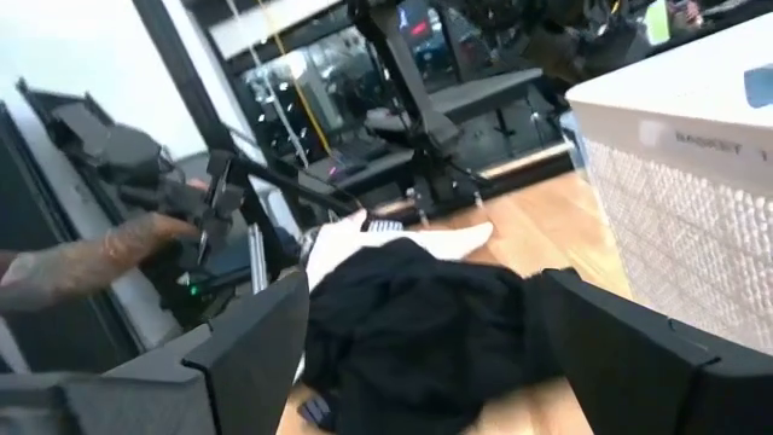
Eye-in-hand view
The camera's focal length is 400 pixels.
Q: How far away from the viewer does the black cloth at pixel (428,342) sit? Measure in millimeters. No need to be exact. Say it as you would aloud.
A: Three hundred forty millimetres.
Q: How far away from the viewer does the white basket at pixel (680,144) sit? Measure in millimeters. No need to be exact. Say it as you would aloud.
A: One hundred forty-six millimetres.
Q: What planar nudge makes the fingers point straight at the white basket? Measure in millimeters. No need to be exact. Say it as you would aloud.
A: Right by ninety-five millimetres / up by thirty-one millimetres.
